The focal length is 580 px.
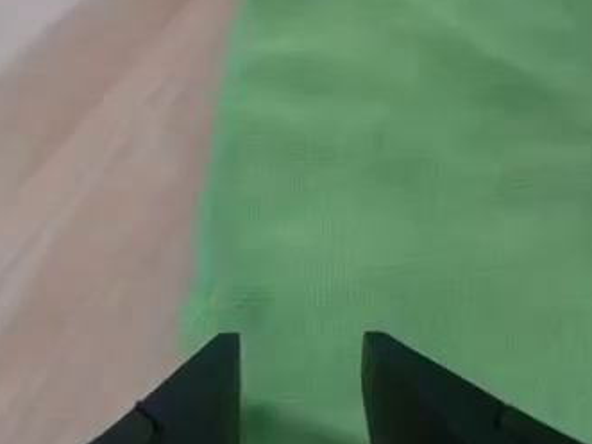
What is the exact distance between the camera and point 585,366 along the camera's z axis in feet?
0.529

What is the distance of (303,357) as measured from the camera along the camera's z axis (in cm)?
16.3

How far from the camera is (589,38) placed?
23.3cm

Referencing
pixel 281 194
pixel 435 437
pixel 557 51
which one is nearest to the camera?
pixel 435 437

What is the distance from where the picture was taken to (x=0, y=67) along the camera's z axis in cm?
23.9

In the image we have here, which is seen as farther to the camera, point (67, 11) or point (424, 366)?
point (67, 11)

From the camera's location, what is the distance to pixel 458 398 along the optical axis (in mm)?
77

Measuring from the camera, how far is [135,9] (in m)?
0.269

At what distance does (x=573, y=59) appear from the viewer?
0.228m

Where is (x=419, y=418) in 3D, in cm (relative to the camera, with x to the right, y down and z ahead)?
(1.7, 2.7, 7.9)

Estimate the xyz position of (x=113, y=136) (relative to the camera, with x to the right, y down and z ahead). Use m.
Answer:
(-0.070, -0.032, 0.220)

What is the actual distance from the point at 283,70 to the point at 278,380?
0.419 ft

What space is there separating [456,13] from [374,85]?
5.2 centimetres

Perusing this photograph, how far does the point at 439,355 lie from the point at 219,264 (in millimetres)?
71

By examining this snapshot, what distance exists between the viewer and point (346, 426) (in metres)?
0.153

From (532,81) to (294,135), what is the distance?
0.295ft

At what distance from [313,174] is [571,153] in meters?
0.087

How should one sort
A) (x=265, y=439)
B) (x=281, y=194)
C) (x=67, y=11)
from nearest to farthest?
(x=265, y=439) < (x=281, y=194) < (x=67, y=11)

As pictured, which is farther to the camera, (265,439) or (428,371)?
(265,439)

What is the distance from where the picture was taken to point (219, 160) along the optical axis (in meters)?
0.213

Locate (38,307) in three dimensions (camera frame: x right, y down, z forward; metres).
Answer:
(-0.081, 0.027, 0.174)

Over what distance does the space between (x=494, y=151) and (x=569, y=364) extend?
7.8cm
